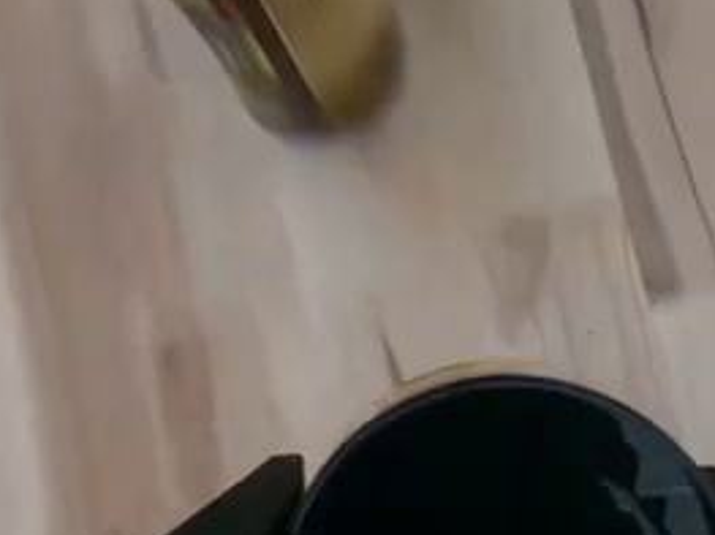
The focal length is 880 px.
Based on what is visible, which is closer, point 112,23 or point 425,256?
point 425,256

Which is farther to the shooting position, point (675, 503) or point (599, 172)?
point (599, 172)

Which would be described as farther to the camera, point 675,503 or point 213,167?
point 213,167

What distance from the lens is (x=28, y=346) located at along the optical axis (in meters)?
0.255

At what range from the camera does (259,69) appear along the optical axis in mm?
205

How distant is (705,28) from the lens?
0.239m

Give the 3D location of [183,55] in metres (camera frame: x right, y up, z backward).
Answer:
(-0.049, 0.060, -0.265)

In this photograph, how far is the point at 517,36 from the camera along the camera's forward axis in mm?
248

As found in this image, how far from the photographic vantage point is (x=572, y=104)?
0.793 feet

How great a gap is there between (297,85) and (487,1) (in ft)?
0.228

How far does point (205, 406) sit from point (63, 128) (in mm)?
92

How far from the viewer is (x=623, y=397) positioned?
223 mm

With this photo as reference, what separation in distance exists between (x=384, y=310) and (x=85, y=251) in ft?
0.289

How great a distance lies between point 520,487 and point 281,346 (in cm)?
16.6

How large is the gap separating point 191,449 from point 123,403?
24 millimetres

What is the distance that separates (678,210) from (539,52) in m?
0.058

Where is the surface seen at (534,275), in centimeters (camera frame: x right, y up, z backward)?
(4.7, -0.2, -23.4)

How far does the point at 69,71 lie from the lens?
27.0 centimetres

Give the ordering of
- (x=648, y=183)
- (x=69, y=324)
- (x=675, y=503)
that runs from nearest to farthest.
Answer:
1. (x=675, y=503)
2. (x=648, y=183)
3. (x=69, y=324)

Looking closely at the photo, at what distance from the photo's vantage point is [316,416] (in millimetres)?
237

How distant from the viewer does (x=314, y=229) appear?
247 millimetres

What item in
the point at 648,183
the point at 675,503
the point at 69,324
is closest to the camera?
the point at 675,503

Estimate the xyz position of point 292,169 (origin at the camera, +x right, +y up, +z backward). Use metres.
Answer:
(-0.018, 0.027, -0.252)
